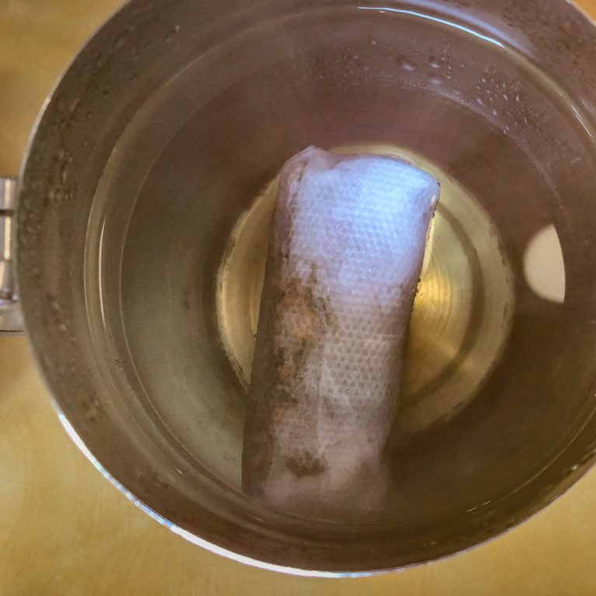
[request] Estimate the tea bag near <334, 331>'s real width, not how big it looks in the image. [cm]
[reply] 2.4 centimetres
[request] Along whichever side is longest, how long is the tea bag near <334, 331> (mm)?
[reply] 60 millimetres
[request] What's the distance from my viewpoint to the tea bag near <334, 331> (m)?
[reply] 0.140 metres
